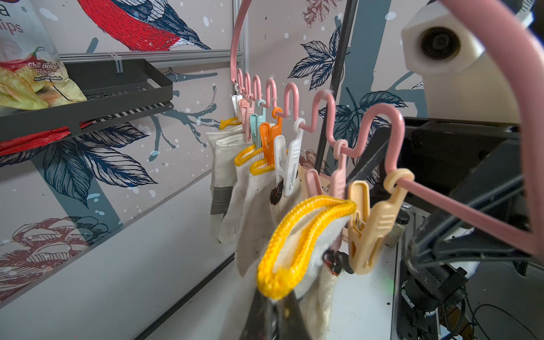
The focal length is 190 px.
proximity winner the point at <420, 33> vs the point at <279, 293> = the point at <279, 293>
sensor-to-point at <221, 96> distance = 82 cm
range the point at <277, 289> to the point at <442, 144> = 15 cm
the point at <442, 144> z distance from camera = 14 cm
depth margin the point at <74, 241> over the point at <277, 289> = 45 cm
